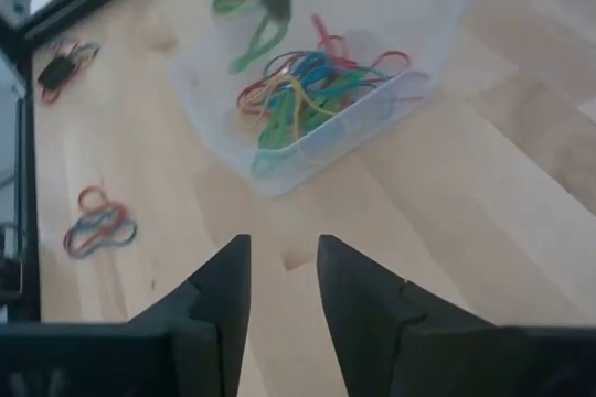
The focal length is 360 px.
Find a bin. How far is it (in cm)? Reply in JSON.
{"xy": [286, 165], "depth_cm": 31.2}
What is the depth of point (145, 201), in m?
0.356
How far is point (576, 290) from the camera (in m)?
0.204
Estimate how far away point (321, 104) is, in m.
0.300
